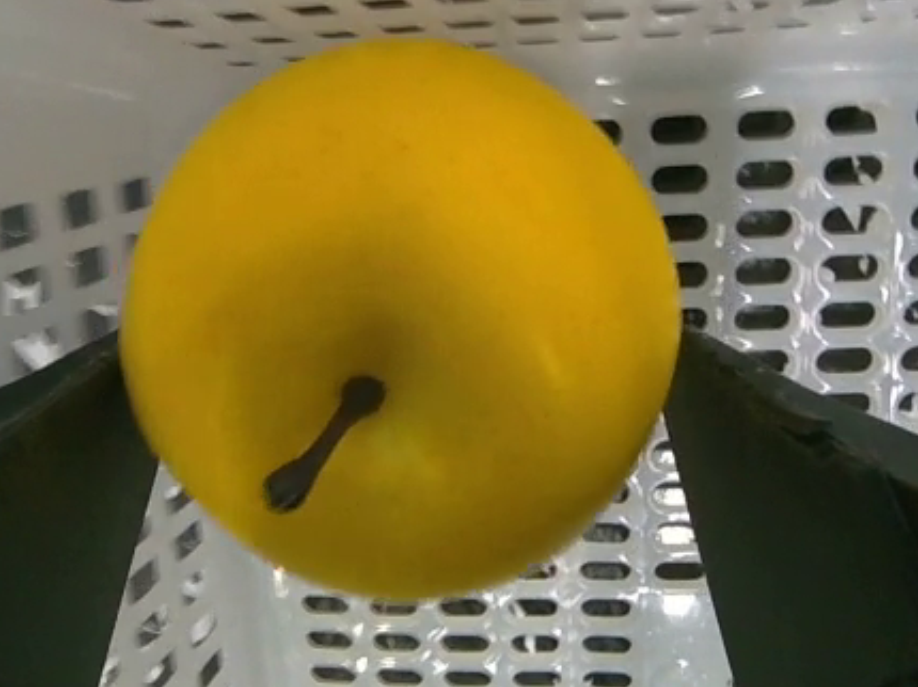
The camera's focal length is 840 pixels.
**How broad is the yellow fruit at (398, 220)?**
7.2cm

